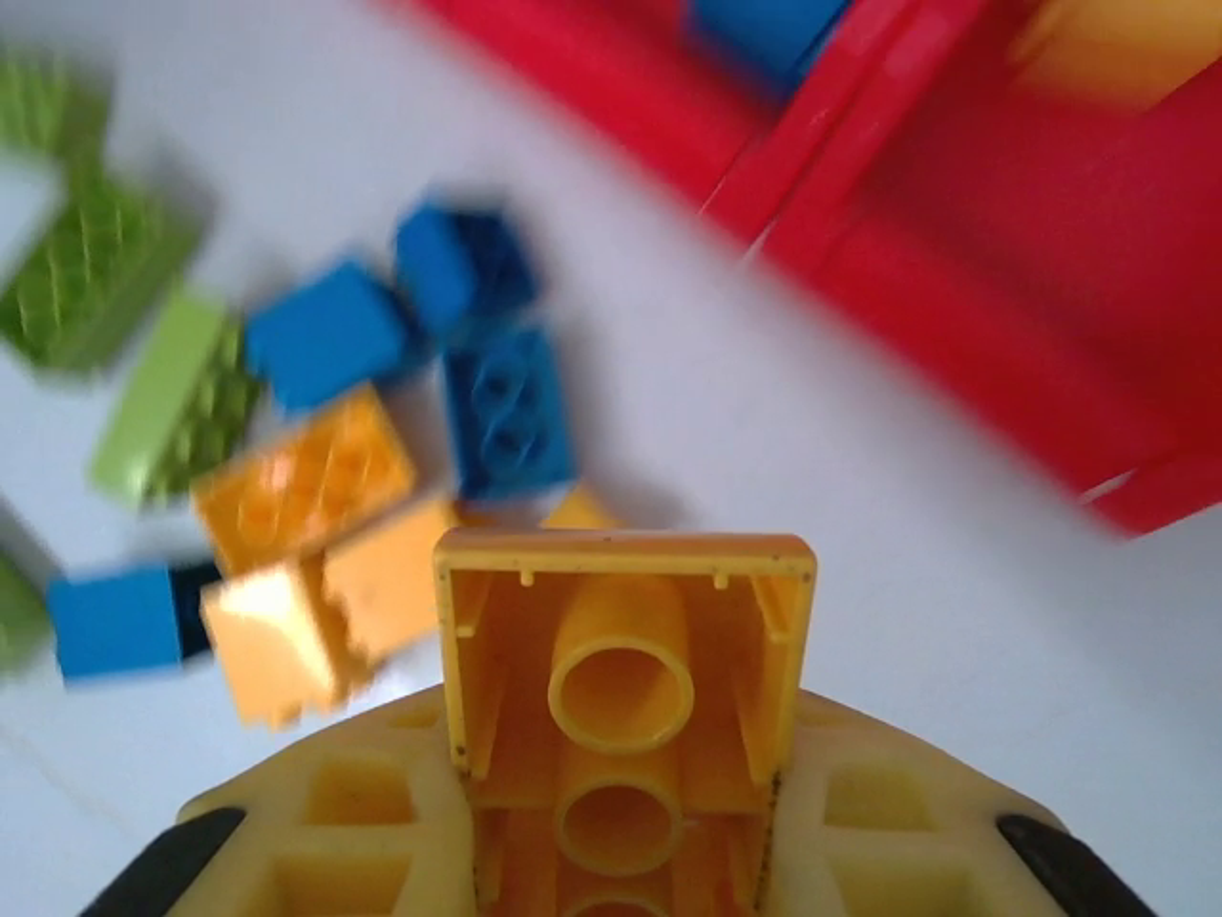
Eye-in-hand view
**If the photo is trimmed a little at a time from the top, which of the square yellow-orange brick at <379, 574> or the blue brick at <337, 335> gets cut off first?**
the blue brick

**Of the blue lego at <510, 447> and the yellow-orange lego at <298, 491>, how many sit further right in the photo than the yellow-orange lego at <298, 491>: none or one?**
one

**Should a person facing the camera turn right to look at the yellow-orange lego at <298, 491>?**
yes

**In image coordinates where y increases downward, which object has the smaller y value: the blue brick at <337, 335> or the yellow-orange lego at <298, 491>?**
the blue brick

